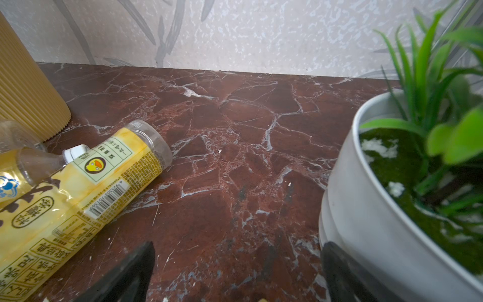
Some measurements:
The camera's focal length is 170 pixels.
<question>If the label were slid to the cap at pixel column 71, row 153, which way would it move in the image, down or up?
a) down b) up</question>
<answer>b</answer>
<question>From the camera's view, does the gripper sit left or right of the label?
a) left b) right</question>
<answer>b</answer>
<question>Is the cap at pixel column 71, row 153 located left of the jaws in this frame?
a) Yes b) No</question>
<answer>a</answer>
